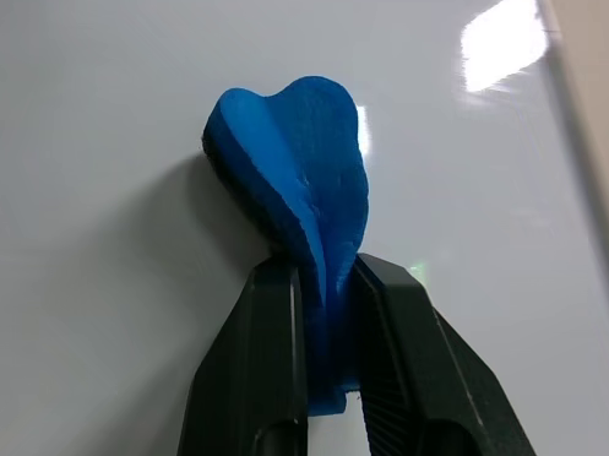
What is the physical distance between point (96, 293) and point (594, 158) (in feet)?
0.523

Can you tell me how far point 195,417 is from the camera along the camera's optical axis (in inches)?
2.42

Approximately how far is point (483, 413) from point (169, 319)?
0.073 m

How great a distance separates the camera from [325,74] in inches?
5.76

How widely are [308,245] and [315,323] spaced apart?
0.014 metres

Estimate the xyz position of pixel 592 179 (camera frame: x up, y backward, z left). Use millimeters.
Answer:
(16, -163, -93)

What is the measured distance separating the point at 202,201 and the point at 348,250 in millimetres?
47

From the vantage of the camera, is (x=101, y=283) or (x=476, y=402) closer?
(x=476, y=402)

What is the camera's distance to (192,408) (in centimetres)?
6.2

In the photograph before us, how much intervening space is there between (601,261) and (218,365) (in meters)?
0.136

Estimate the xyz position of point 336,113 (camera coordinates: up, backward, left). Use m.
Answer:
(0.025, -0.106, -0.007)

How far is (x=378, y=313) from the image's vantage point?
2.93 inches

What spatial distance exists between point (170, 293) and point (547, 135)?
0.130 m

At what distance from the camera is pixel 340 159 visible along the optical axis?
0.335 ft

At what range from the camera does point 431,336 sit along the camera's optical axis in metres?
0.071

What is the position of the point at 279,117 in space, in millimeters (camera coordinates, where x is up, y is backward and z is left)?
(25, -107, 6)

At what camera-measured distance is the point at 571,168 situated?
161mm

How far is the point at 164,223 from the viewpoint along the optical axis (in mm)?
119

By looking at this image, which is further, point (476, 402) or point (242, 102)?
point (242, 102)

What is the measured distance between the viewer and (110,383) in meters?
0.105
